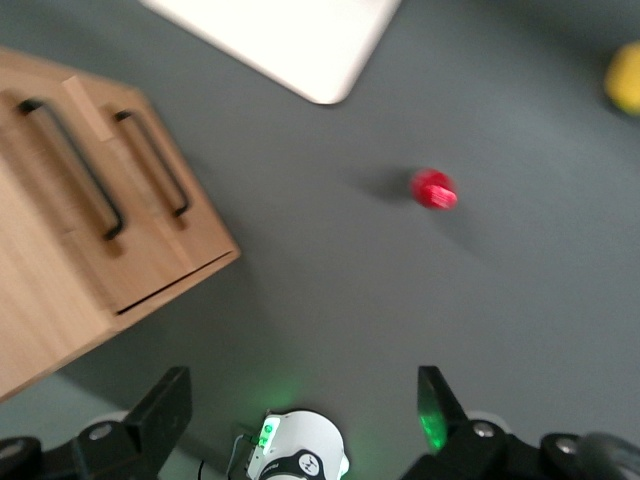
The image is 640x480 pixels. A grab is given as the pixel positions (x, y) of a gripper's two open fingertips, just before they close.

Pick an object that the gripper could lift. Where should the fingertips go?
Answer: [[437, 167], [442, 224]]

